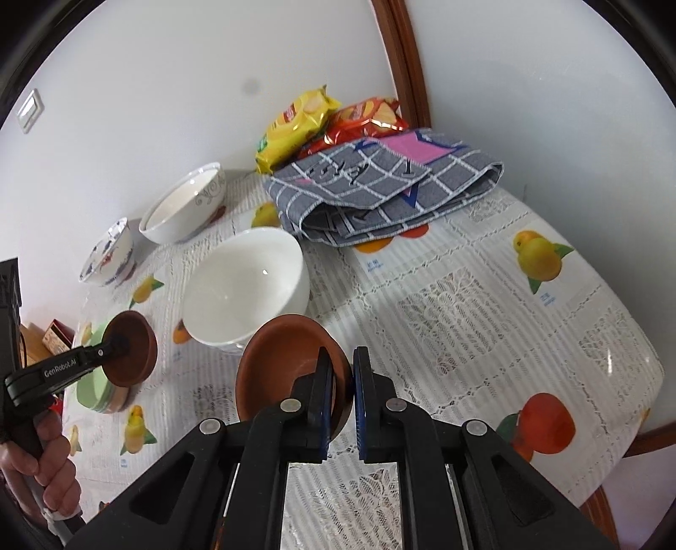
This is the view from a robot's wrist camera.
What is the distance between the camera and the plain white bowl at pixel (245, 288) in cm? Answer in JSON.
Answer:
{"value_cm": 25.8}
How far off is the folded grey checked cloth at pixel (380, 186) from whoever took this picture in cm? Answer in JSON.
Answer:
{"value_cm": 28.6}
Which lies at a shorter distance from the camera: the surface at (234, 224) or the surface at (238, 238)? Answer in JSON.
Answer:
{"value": "surface at (238, 238)"}
